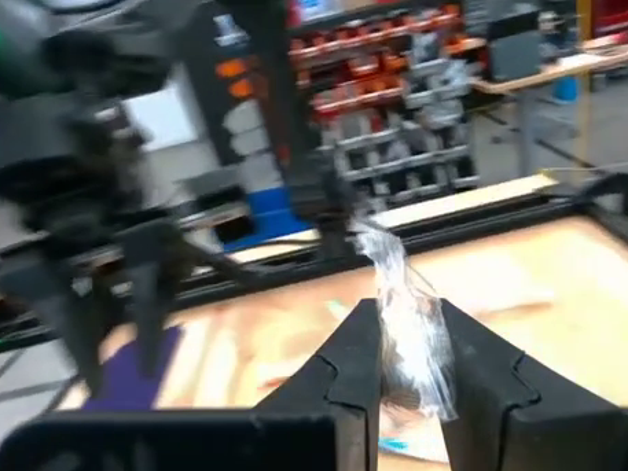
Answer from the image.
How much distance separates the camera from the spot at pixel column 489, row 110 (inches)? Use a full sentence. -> The spot at pixel column 489, row 110 sits 177.3 in from the camera.
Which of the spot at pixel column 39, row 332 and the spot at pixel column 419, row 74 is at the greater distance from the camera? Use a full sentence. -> Of the spot at pixel column 39, row 332 and the spot at pixel column 419, row 74, the more distant from the viewpoint is the spot at pixel column 419, row 74.
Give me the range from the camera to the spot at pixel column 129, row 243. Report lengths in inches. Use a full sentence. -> The spot at pixel column 129, row 243 sits 9.7 in from the camera.
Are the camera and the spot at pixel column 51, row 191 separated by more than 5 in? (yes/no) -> yes
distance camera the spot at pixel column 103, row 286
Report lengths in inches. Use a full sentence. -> Along the camera's viewing axis, the spot at pixel column 103, row 286 is 11.0 in out.
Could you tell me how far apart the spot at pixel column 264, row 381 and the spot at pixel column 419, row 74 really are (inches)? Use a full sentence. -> The spot at pixel column 264, row 381 and the spot at pixel column 419, row 74 sit about 74.1 in from each other.
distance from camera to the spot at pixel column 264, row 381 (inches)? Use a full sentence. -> The distance from the camera to the spot at pixel column 264, row 381 is 19.4 in.
